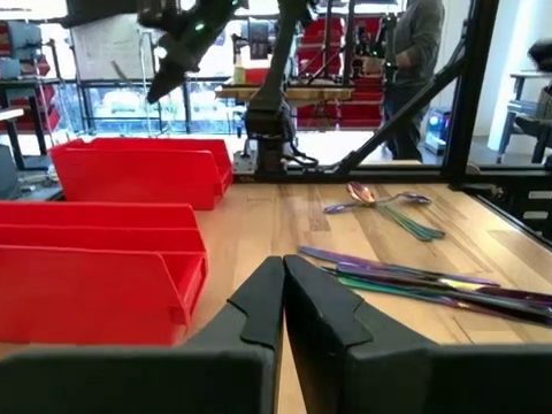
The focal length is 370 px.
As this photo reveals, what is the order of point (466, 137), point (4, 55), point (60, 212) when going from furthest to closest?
point (4, 55) > point (466, 137) > point (60, 212)

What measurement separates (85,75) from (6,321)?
3.773 meters

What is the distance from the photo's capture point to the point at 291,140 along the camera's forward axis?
790 millimetres

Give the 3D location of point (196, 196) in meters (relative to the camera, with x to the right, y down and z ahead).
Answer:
(-0.139, -0.019, 0.640)

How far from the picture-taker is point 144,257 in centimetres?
27.4

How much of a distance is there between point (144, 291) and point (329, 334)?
25.5cm

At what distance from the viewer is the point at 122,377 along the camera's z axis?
0.108 feet

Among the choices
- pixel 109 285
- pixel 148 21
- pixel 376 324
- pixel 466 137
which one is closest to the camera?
pixel 376 324

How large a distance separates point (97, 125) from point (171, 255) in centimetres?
376.4

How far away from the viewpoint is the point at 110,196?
2.123 feet

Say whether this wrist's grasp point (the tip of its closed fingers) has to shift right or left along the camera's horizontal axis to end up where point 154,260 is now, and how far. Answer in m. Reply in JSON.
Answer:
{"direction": "left", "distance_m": 0.095}

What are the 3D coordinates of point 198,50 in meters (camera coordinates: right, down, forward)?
(-0.112, -0.226, 0.531)

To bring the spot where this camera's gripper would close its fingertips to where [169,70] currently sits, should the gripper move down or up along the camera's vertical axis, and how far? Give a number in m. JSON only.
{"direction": "up", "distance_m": 0.222}

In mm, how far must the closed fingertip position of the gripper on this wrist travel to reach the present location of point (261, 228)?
470

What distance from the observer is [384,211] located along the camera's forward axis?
0.653 m

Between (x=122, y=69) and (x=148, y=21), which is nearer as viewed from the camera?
(x=148, y=21)

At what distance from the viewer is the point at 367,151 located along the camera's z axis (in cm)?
79.7

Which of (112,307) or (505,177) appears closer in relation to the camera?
(112,307)

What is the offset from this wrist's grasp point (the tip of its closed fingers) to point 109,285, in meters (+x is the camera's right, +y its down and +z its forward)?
(-0.136, 0.042, 0.177)

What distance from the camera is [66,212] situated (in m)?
0.385

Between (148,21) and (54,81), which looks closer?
(148,21)

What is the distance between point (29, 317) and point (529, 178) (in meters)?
0.856

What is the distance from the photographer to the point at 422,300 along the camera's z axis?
0.411m

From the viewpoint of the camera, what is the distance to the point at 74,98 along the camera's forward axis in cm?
349.4

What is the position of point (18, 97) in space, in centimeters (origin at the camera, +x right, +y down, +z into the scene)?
(-242.2, -103.6, 334.6)

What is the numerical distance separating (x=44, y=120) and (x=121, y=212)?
3831 millimetres

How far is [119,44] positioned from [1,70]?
3.472ft
